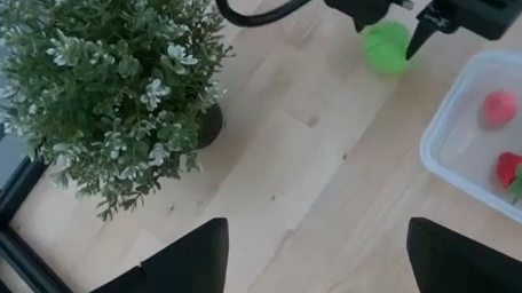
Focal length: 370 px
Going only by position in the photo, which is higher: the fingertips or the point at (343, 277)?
the fingertips

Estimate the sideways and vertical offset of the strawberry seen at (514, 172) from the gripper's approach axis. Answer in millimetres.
183mm to the right, then 50mm down

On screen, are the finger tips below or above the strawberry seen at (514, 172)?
below

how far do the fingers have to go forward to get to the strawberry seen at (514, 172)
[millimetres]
approx. 198mm

